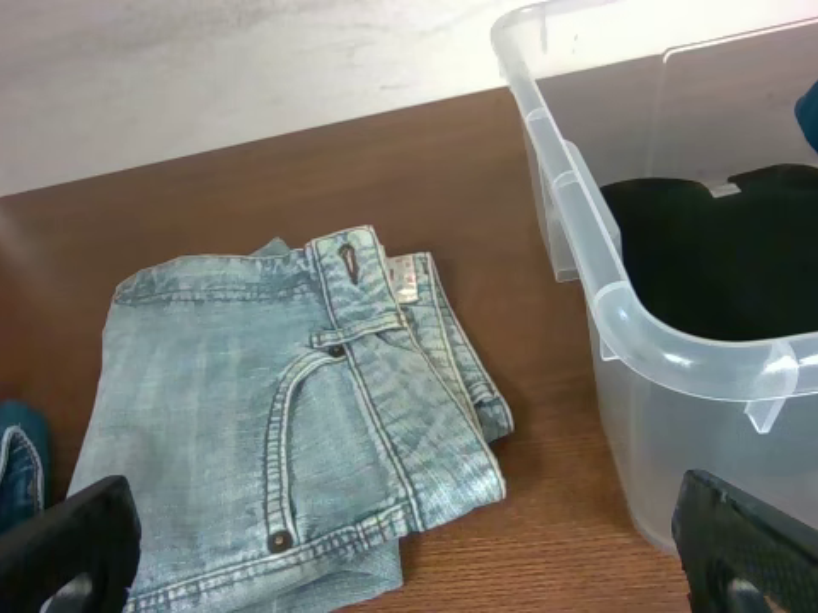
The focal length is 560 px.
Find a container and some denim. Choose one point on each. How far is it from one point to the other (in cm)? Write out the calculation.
Container: at (660, 84), depth ≈ 32.9 cm
Denim: at (290, 433), depth ≈ 26.5 cm
Difference across the image ≈ 28.4 cm
Depth difference = 32.9 - 26.5 = 6.4 cm
Total distance = √(difference across the image² + depth difference²) = √(28.4² + 6.4²) = 29.1 cm
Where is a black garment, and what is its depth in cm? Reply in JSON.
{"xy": [740, 256], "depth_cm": 23.1}
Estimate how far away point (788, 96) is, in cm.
33.2
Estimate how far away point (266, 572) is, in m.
0.205
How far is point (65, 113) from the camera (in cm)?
60.0
